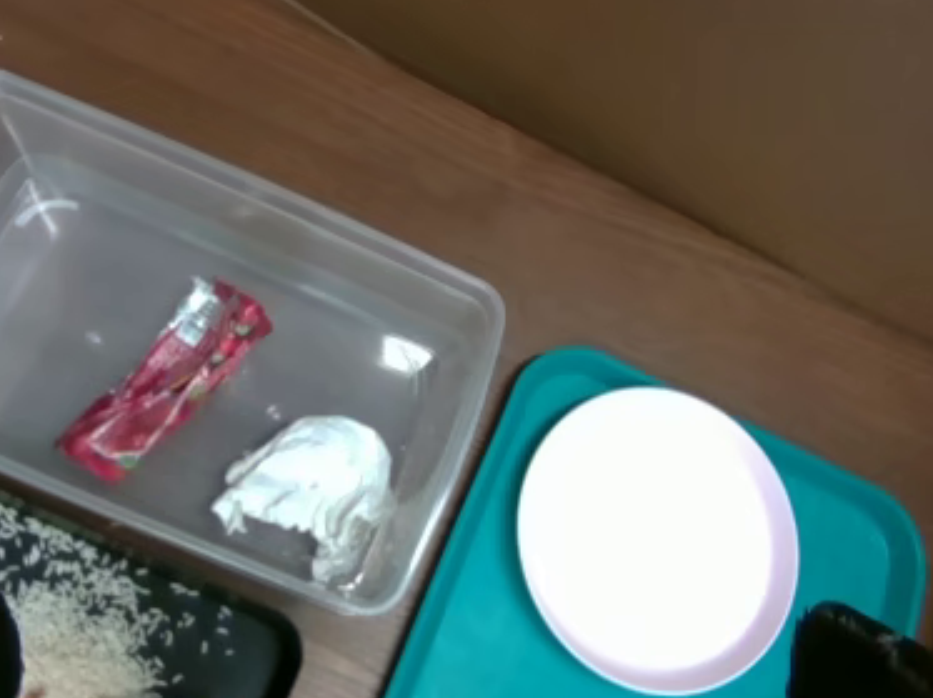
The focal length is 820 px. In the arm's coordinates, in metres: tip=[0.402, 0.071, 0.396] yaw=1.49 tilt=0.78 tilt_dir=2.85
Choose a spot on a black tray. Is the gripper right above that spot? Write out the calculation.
Black tray: at (231, 654)
Spot straight below the gripper: (261, 608)
Offset right in the image ~ -0.015 m
Offset up in the image ~ -0.025 m
Image right, in the arm's axes = (cos(yaw), sin(yaw)) = (cos(1.49), sin(1.49)) = (0.081, 0.997)
Image up, in the arm's axes = (-sin(yaw), cos(yaw)) = (-0.997, 0.081)
Move = offset right * image right + offset up * image up = -0.015 * (0.081, 0.997) + (-0.025) * (-0.997, 0.081) = (0.024, -0.017) m
Goal = tip + move = (0.402, 0.071) + (0.024, -0.017) = (0.426, 0.054) m
Distance to move = sqrt(0.024**2 + (-0.017)**2) = 0.029 m
Lined up (within 0.02 m)? 0.029 >= 0.02, so no
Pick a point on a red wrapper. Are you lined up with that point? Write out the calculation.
Red wrapper: at (201, 346)
Spot straight below the gripper: (261, 608)
Offset right in the image ~ -0.045 m
Offset up in the image ~ 0.147 m
Image right, in the arm's axes = (cos(yaw), sin(yaw)) = (cos(1.49), sin(1.49)) = (0.081, 0.997)
Image up, in the arm's axes = (-sin(yaw), cos(yaw)) = (-0.997, 0.081)
Move = offset right * image right + offset up * image up = -0.045 * (0.081, 0.997) + 0.147 * (-0.997, 0.081) = (-0.150, -0.033) m
Goal = tip + move = (0.402, 0.071) + (-0.150, -0.033) = (0.252, 0.038) m
Distance to move = sqrt((-0.150)**2 + (-0.033)**2) = 0.154 m
Lined up (within 0.02 m)? 0.154 >= 0.02, so no
